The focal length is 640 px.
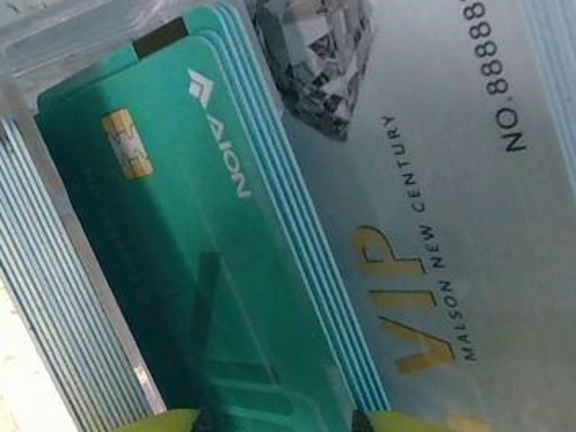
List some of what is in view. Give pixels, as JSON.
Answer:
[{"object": "teal card", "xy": [222, 346]}]

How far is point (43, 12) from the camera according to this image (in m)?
0.132

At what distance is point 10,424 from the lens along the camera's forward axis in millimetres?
152

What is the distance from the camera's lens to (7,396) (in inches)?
5.91

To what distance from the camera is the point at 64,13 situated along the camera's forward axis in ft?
0.433

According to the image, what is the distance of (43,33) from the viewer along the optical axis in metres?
0.131
